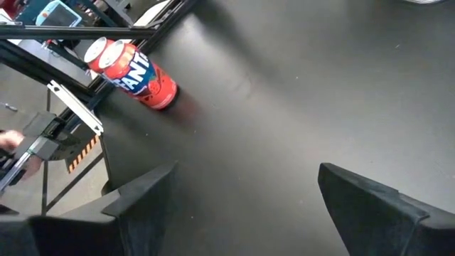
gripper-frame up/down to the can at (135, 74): 0.01 meters up
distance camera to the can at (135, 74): 0.36 meters
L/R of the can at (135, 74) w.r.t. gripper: Left
